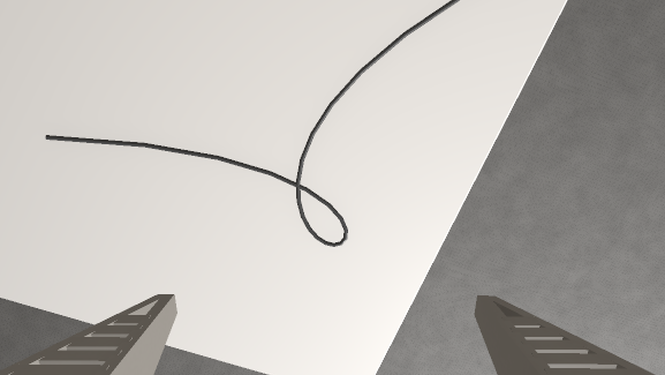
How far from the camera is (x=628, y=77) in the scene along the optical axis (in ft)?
3.341

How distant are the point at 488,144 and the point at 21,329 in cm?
140.1

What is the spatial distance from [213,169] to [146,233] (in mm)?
96

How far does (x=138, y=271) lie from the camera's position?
42.5 cm

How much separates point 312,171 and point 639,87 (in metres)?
0.989

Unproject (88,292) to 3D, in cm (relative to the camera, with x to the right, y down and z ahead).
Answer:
(-25.0, 10.7, 43.2)

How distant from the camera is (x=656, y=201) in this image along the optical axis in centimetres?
112.4

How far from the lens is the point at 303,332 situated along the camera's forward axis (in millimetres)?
454

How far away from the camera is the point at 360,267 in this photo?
429 millimetres

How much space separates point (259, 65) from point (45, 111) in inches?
7.62

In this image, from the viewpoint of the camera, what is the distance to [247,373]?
128.3 centimetres

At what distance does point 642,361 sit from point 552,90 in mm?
885

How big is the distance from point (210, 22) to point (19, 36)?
160 millimetres

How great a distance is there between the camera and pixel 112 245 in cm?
41.5

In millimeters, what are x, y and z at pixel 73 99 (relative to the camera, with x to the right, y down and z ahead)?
(-225, -76, 368)

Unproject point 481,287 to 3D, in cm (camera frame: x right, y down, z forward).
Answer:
(40.9, 27.7, 119.9)

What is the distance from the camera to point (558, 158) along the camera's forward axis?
108.0cm

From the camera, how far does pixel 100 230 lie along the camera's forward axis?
1.343ft
